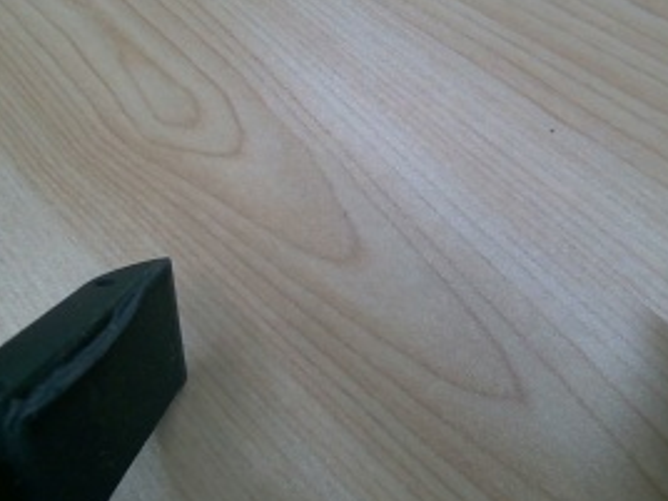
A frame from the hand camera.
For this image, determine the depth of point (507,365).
110 millimeters

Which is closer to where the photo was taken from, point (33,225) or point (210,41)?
point (33,225)

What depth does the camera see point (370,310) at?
118 millimeters

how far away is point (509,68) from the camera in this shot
144 millimeters

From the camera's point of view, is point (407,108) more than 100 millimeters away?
yes

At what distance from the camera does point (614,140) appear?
131 millimeters

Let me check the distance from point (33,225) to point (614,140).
144 millimeters

